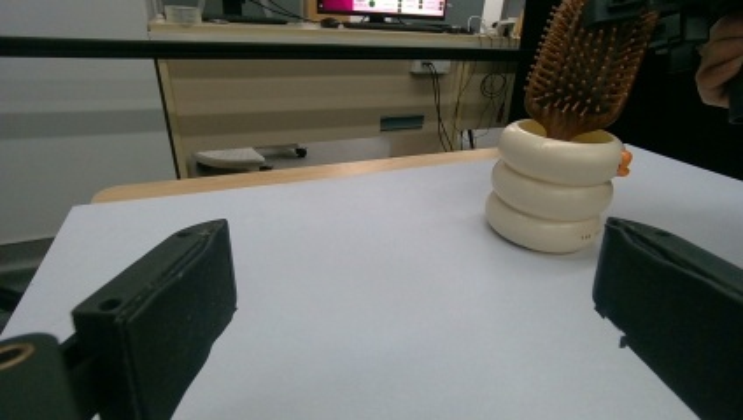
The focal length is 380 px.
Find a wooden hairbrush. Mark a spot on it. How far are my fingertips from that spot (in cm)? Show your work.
Where the fingertips would meet: pixel (404, 235), depth ≈ 11.4 cm
Wooden hairbrush: pixel (589, 56), depth ≈ 32.1 cm
Forward = object depth - fingertip depth = 32.1 - 11.4 = 20.7 cm
Right of the fingertips ≈ 17.5 cm
Down from the fingertips ≈ -13.8 cm
Straight-line distance = √(forward² + right² + down²) = √(20.7² + 17.5² + (-13.8)²) = 30.4 cm
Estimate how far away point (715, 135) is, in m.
0.877
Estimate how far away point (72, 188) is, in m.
1.221
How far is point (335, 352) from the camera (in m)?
0.226
